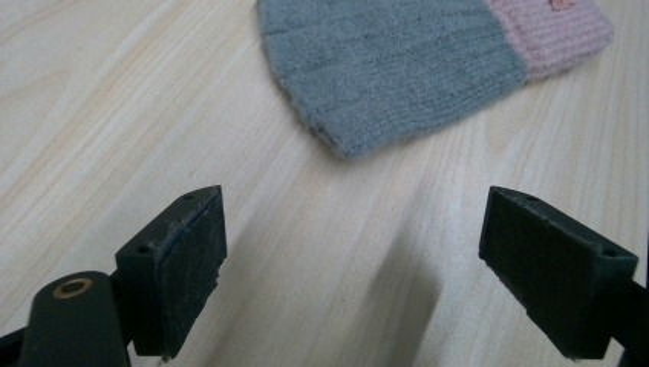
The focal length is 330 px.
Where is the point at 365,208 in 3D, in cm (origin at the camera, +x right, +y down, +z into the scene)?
(1.5, 0.9, 12.3)

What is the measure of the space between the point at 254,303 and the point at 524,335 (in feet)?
0.302

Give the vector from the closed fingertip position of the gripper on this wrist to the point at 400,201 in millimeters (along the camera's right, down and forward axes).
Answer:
(19, -1, 13)

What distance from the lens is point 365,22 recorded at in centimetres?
14.5

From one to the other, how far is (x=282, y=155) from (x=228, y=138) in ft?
0.071

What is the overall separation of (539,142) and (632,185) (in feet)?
0.142

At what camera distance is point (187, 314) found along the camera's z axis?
71 mm

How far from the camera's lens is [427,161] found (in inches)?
5.30

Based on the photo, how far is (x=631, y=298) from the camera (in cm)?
6.2

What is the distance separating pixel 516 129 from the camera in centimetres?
14.7

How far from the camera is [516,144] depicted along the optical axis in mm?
143

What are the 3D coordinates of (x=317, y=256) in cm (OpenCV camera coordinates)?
(-0.2, 2.5, 11.4)

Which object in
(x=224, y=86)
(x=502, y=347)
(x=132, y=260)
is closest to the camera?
(x=132, y=260)

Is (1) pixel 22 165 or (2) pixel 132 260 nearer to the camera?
(2) pixel 132 260

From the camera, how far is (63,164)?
115 millimetres

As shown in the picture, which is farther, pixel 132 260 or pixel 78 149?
pixel 78 149

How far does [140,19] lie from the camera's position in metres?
0.144

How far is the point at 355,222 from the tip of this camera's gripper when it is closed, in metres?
0.010

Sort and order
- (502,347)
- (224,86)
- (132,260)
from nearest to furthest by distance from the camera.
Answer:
(132,260) < (502,347) < (224,86)

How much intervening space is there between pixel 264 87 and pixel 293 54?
18 millimetres

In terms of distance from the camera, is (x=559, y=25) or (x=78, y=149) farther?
(x=559, y=25)

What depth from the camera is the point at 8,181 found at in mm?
111

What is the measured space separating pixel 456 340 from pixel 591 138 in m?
0.114

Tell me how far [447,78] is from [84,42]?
0.496 ft

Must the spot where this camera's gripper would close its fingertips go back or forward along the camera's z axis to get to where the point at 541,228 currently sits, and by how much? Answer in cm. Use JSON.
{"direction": "back", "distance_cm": 4.0}

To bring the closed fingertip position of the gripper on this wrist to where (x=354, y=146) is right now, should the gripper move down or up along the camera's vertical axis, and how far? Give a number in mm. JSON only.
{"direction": "up", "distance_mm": 21}

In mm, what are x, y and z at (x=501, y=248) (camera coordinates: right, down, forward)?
(46, 17, 87)
